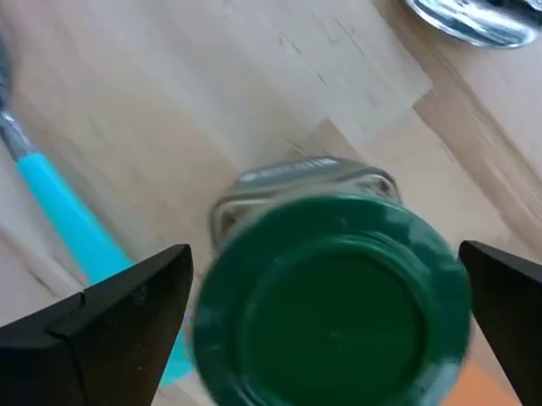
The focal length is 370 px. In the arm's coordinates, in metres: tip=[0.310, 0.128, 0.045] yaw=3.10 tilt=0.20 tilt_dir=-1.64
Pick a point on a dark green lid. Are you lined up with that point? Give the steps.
Dark green lid: pixel (333, 299)
Where the gripper would land: (335, 263)
Error right in the picture ≈ -0.004 m
Error up in the picture ≈ 0.011 m (measured in the arm's xy plane; from this camera angle, the point appears below the landing spot)
Picture right, in the arm's axes = (cos(yaw), sin(yaw)) = (cos(3.10), sin(3.10)) = (-0.999, 0.042)
Picture up, in the arm's axes = (-sin(yaw), cos(yaw)) = (-0.042, -0.999)
Move = error right · picture right + error up · picture up = -0.004 · (-0.999, 0.042) + 0.011 · (-0.042, -0.999) = (0.004, -0.011) m
New position = tip + move = (0.310, 0.128) + (0.004, -0.011) = (0.314, 0.117) m
Length of the move = √(0.004² + (-0.011)²) = 0.012 m
Lined up (within 0.02 m)? 0.012 < 0.02, so yes
